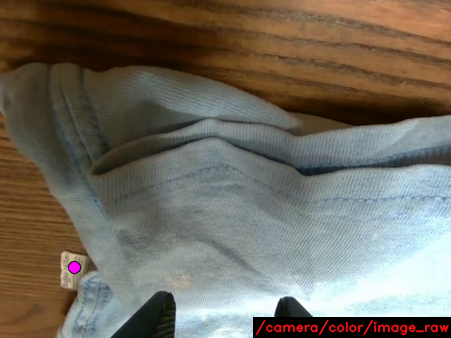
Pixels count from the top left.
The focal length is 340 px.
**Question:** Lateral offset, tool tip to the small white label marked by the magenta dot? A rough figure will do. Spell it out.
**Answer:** left by three inches

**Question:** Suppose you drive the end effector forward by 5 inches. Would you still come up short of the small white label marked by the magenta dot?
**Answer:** no

